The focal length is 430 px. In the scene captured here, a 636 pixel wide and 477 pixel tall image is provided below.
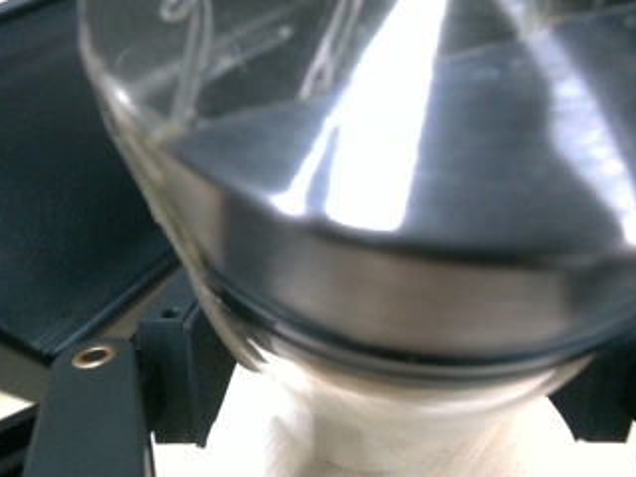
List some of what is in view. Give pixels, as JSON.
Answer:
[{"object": "jar", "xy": [410, 199]}]

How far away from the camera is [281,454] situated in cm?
19.0

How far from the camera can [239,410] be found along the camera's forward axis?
0.199m

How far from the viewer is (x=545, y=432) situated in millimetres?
195

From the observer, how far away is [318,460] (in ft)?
0.622

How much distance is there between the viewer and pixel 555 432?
0.639 feet
